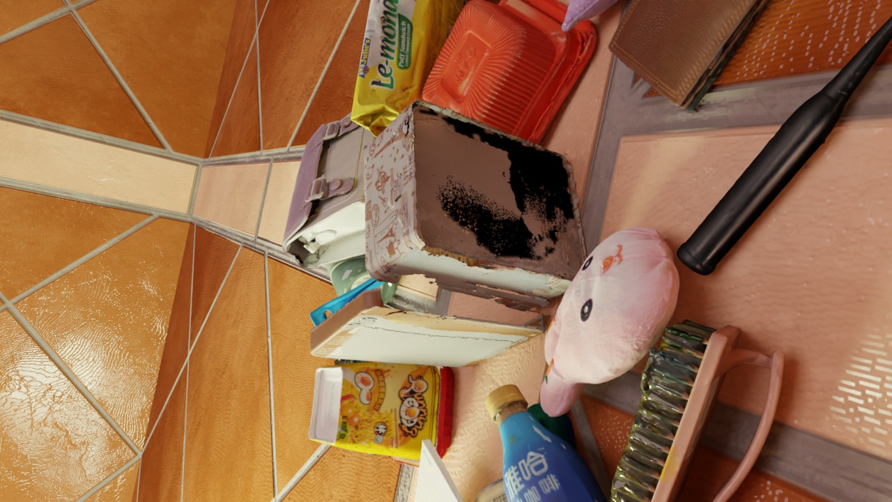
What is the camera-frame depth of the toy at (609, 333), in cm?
46.5
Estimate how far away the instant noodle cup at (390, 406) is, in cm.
67.2
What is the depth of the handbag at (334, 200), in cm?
81.4
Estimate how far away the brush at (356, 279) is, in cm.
69.8
